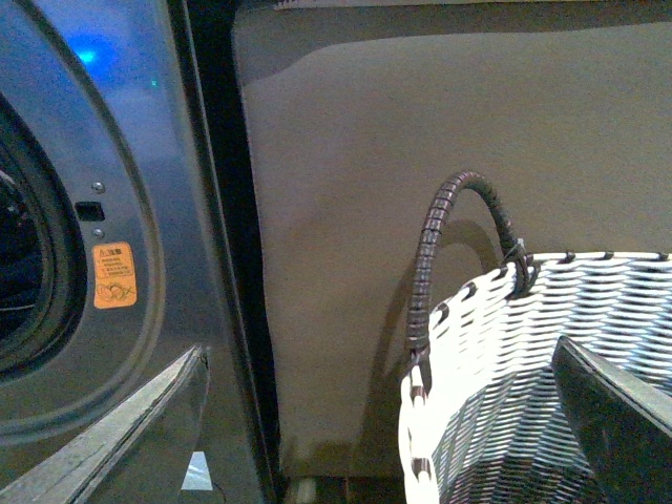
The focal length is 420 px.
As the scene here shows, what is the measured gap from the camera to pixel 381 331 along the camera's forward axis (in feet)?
1.228

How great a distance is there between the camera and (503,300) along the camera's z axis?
1.006 ft

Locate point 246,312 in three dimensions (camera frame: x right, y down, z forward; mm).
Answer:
(-81, 50, 375)

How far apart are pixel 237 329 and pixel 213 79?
0.678 ft

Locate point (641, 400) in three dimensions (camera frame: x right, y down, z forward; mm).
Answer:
(56, 26, 76)

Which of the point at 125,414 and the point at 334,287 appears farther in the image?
the point at 334,287

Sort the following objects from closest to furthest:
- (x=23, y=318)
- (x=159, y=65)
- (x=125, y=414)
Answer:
(x=125, y=414), (x=159, y=65), (x=23, y=318)

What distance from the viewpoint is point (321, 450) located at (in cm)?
46.0

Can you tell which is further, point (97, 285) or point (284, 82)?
point (97, 285)

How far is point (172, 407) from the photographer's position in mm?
85

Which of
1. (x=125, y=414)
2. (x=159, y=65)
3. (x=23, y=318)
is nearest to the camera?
(x=125, y=414)

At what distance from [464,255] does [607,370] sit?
0.839 feet

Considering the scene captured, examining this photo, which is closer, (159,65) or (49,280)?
(159,65)

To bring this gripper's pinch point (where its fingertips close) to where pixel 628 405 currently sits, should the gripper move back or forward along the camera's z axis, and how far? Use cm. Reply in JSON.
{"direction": "back", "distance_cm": 2.2}

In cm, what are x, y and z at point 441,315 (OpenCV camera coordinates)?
(6.2, 3.5, 24.8)

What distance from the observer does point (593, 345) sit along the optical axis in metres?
0.359

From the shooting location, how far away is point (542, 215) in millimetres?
315

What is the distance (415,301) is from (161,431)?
144 mm

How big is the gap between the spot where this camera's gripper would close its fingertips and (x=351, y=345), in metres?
0.291

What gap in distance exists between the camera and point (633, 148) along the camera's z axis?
0.289 meters

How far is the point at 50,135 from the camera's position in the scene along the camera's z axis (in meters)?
0.278

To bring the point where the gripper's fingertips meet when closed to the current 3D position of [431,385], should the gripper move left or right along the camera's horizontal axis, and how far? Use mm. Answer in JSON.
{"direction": "right", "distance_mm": 40}

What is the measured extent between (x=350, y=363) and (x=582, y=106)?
0.914ft

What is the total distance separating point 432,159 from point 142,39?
0.199m

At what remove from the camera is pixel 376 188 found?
30.9 centimetres

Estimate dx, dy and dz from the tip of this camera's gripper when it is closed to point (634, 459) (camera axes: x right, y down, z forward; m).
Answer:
(0.049, 0.016, -0.022)

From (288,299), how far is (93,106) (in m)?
0.202
